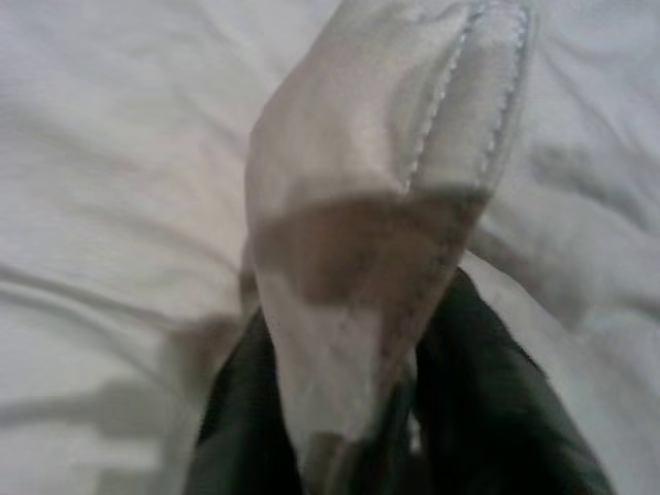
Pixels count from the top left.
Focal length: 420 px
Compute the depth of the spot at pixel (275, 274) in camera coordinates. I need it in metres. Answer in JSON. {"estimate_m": 0.069}
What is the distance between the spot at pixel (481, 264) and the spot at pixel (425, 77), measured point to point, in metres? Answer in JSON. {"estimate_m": 0.060}
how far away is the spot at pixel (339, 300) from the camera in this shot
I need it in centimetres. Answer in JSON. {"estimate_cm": 6.2}
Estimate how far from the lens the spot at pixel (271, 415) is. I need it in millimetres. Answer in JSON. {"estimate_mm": 59}
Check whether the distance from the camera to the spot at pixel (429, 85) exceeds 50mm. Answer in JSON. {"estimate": true}
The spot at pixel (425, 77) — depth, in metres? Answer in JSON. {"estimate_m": 0.065}
